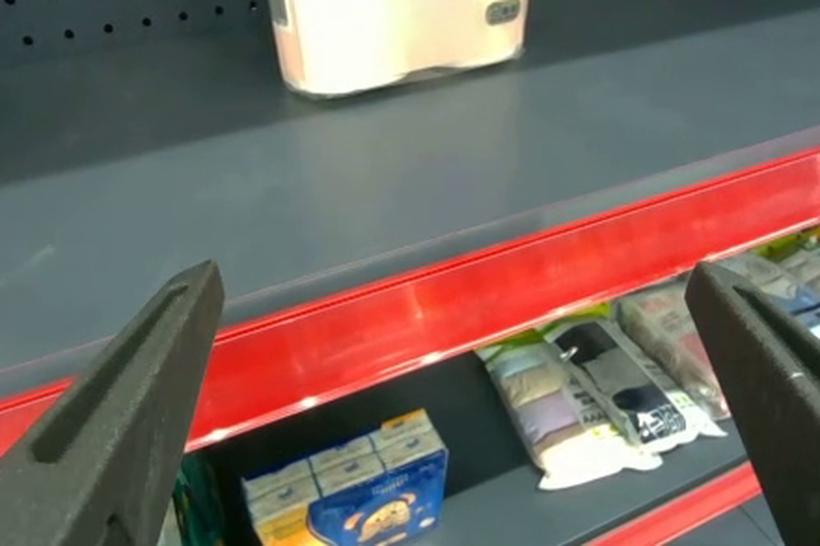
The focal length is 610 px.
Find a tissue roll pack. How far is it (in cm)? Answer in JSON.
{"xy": [379, 19], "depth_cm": 33.1}
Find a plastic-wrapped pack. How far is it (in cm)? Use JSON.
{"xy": [668, 420], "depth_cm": 61.1}
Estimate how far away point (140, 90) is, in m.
0.37
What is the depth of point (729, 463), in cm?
63.7
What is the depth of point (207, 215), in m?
0.27
